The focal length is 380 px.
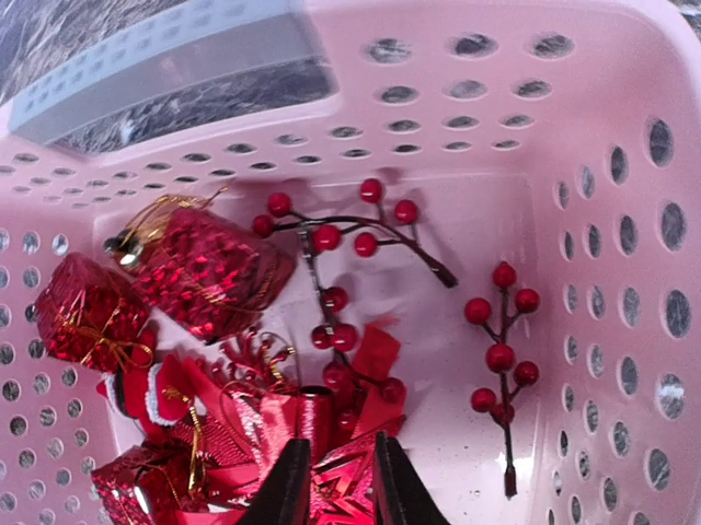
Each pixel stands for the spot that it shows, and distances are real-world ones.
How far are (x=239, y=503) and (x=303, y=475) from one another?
7.7cm

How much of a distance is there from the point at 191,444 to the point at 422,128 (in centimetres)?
14.1

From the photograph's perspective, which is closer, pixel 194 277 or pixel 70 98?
pixel 70 98

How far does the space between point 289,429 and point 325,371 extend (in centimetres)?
2.3

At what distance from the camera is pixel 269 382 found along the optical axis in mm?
127

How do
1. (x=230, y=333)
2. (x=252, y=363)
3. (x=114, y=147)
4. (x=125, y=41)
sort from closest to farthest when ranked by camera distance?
(x=125, y=41) < (x=114, y=147) < (x=230, y=333) < (x=252, y=363)

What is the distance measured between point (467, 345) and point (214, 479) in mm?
110

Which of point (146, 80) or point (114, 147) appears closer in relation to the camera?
point (146, 80)

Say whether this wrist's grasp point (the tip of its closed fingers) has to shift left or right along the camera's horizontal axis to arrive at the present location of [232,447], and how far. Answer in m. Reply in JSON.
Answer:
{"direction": "left", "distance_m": 0.041}

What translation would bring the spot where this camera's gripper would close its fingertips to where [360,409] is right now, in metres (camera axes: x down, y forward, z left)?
(-0.003, 0.026, -0.006)

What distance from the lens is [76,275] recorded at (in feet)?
0.369

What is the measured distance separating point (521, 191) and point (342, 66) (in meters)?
0.081

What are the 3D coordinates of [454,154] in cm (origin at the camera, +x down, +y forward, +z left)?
(-3.3, 10.7, -3.4)

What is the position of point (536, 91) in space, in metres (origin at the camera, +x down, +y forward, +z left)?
(-0.037, 0.067, -0.042)

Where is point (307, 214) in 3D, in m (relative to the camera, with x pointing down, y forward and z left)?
(-0.017, 0.129, 0.012)

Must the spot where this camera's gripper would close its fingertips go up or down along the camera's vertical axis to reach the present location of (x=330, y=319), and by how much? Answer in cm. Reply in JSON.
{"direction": "up", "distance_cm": 3.3}

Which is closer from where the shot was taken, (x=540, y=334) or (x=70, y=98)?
(x=70, y=98)

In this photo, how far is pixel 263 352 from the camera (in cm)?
13.1

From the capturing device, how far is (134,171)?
0.104 m

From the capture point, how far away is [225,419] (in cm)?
12.8

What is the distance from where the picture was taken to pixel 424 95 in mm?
74

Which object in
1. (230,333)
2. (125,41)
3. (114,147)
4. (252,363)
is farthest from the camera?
(252,363)

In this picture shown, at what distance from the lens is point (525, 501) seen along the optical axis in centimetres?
11.1

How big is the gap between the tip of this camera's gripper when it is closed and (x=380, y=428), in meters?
0.027

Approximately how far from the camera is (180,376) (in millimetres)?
133

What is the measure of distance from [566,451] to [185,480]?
0.450ft

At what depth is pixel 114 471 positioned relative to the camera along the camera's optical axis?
4.40 inches
